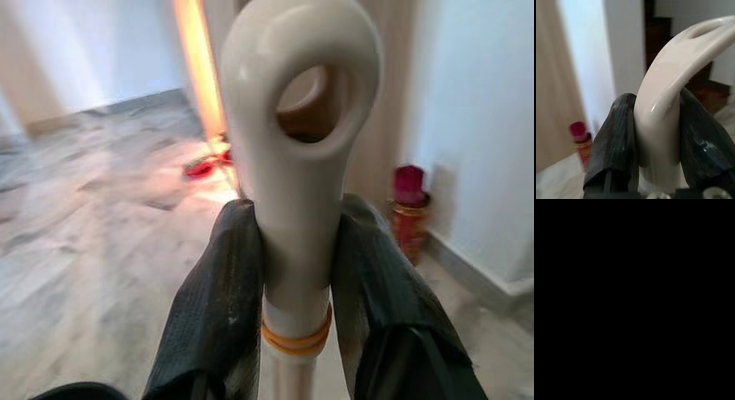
[INFO] range the surface at (311,270) to the surface at (491,316): 39 inches
[INFO] estimated 3D distance, the surface at (346,229) to the surface at (59,336): 45 inches
[INFO] deeper of the surface at (491,316) and the surface at (311,270): The surface at (491,316)
[INFO] depth of the surface at (44,306): 42 inches
[INFO] lens-to-surface at (59,336) distance: 38 inches
